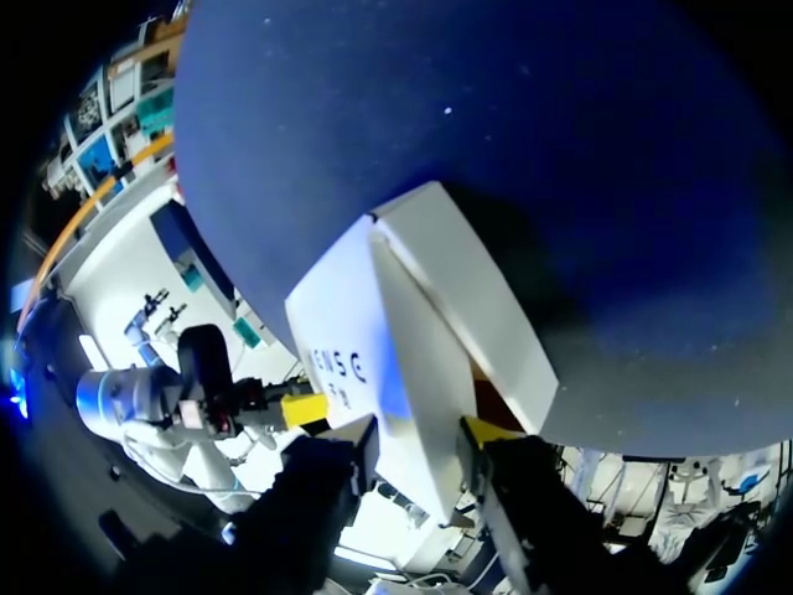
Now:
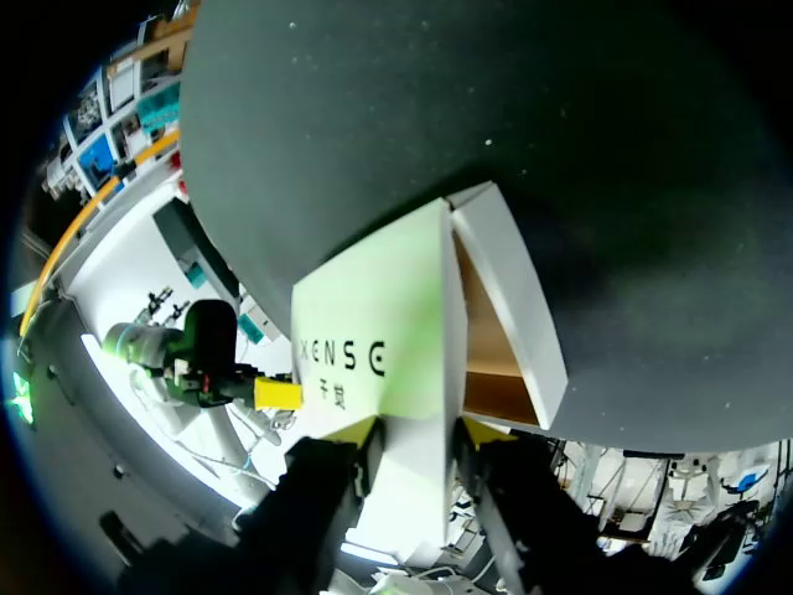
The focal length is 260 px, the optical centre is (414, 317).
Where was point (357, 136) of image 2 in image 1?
[327, 127]
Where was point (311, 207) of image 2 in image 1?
[290, 203]
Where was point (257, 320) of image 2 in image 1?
[253, 324]
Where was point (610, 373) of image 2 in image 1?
[602, 373]
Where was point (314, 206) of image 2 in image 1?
[292, 202]
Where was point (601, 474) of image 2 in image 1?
[600, 478]
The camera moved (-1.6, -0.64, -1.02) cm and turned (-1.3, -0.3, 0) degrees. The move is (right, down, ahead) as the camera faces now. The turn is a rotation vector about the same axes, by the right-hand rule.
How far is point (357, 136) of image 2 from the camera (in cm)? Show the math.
Same point in image 1: (327, 127)
Lens distortion: too large to triangulate
Estimated depth ~ 11.9 cm
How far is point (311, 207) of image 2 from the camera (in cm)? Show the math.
Same point in image 1: (290, 203)
Lens distortion: too large to triangulate
Estimated depth ~ 19.1 cm
